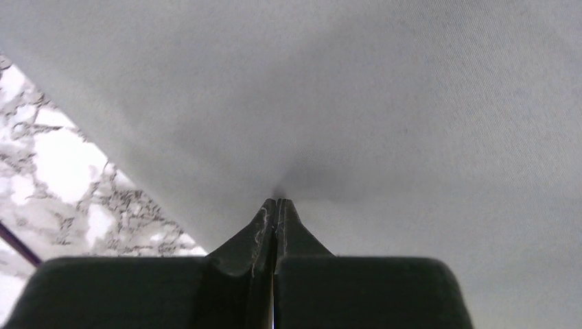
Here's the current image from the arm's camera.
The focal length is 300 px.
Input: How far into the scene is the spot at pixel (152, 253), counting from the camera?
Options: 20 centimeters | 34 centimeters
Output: 20 centimeters
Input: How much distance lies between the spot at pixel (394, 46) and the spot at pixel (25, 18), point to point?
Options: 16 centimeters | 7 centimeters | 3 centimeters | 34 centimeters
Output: 16 centimeters
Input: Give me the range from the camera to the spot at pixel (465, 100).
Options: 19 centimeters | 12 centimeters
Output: 12 centimeters
